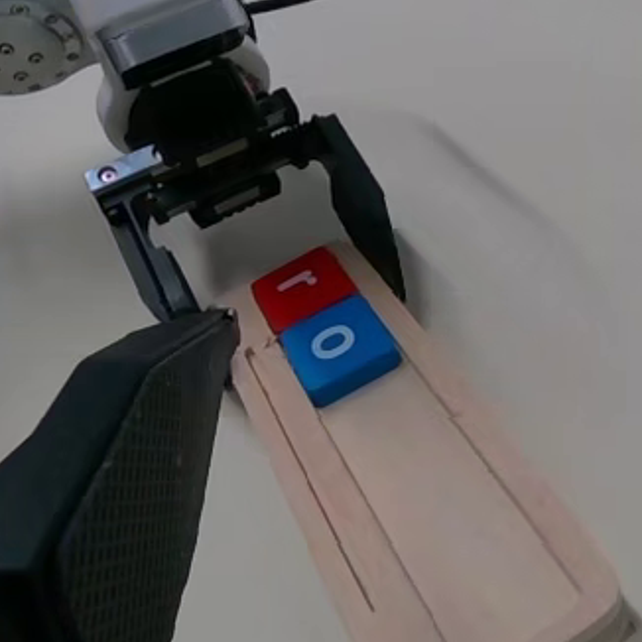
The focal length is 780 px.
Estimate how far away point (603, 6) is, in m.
0.436
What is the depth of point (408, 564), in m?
0.200
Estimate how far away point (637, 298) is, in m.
0.271
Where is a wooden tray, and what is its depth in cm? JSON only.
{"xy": [465, 579], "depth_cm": 19.4}
